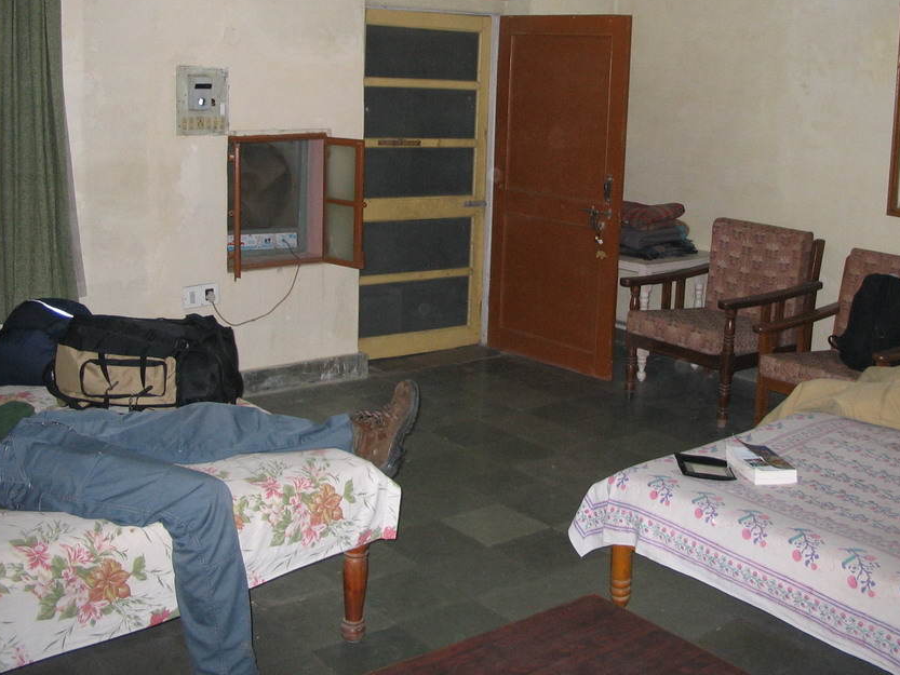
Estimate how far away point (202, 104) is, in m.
4.855
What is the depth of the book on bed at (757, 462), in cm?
308.5
